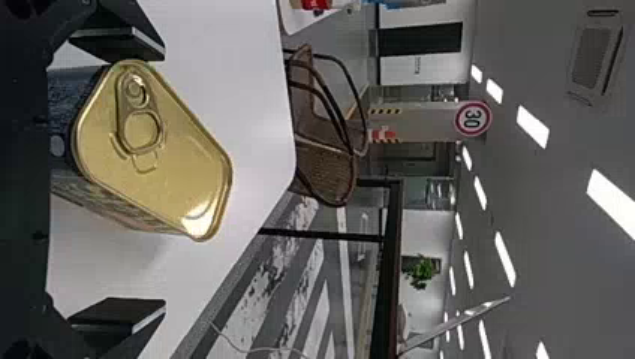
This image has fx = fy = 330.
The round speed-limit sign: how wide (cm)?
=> 42cm
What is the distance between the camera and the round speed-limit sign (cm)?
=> 417cm
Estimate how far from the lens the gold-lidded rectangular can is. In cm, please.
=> 14cm
